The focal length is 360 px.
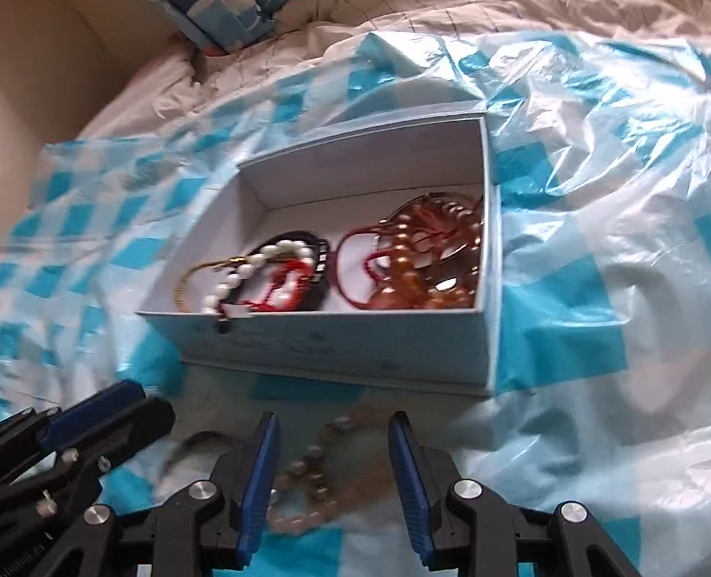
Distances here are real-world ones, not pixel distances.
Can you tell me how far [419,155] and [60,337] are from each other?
1.164ft

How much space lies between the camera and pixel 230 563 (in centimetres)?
5.5

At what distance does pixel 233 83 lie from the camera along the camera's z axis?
56.9 centimetres

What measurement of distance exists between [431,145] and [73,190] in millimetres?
555

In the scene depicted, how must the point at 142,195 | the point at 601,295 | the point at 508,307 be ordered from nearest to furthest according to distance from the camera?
the point at 601,295 < the point at 508,307 < the point at 142,195

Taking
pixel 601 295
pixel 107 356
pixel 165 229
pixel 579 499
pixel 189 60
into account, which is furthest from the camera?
pixel 189 60

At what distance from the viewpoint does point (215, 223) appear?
0.752 feet

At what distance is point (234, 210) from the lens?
0.246 metres

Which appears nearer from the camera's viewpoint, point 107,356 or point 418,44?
point 107,356

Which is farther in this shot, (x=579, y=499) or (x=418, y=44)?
(x=418, y=44)

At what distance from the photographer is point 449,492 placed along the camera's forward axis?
7.1cm

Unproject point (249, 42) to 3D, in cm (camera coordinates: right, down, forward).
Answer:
(-22.5, -57.3, 65.5)

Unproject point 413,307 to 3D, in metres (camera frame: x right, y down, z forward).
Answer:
(0.024, 0.008, 0.147)

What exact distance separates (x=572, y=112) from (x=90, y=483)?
342 mm

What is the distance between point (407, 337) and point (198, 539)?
0.085 m

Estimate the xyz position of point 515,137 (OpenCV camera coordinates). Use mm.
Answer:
(108, -105, 211)

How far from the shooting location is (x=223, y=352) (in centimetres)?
17.2

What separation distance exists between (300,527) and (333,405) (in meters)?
0.054

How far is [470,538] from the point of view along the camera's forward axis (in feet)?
0.191

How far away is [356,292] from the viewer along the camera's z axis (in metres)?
0.181

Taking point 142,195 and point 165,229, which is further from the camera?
point 142,195

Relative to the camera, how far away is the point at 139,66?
2.768 feet

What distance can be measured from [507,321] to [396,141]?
0.126 meters
